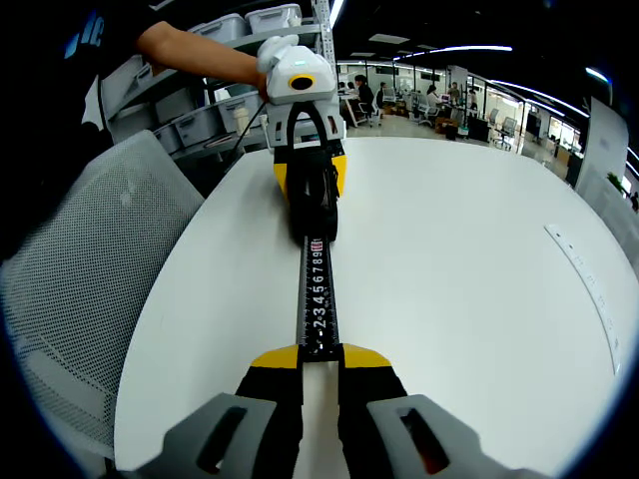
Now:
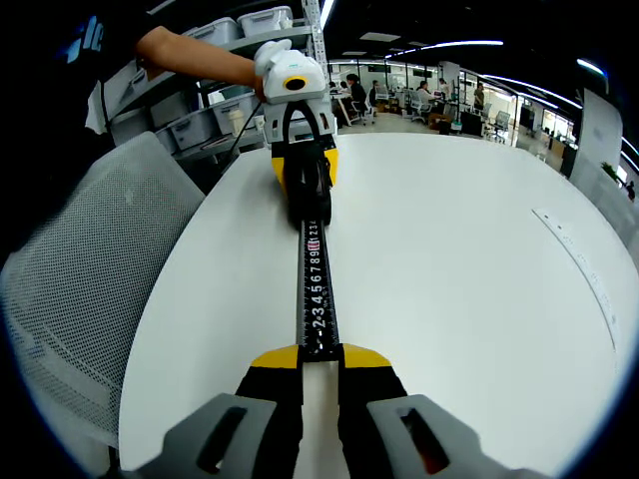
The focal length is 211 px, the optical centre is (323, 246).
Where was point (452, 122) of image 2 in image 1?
[459, 126]
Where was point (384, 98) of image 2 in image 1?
[392, 100]
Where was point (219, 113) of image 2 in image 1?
[224, 110]
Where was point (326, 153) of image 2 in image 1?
[334, 160]
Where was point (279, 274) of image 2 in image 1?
[276, 291]
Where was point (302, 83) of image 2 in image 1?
[309, 82]
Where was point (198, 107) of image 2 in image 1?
[204, 103]
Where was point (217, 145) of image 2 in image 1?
[220, 143]
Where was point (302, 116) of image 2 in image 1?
[308, 117]
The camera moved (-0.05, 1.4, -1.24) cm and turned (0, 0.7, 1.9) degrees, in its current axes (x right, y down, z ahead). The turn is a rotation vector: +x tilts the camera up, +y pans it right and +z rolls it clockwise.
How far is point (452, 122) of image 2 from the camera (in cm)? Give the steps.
In image 1: (459, 126)
Lens distortion: too large to triangulate
Estimated depth ≈ 328.4 cm
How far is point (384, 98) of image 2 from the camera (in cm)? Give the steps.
In image 1: (392, 100)
Lens distortion: too large to triangulate
Estimated depth ≈ 453.2 cm
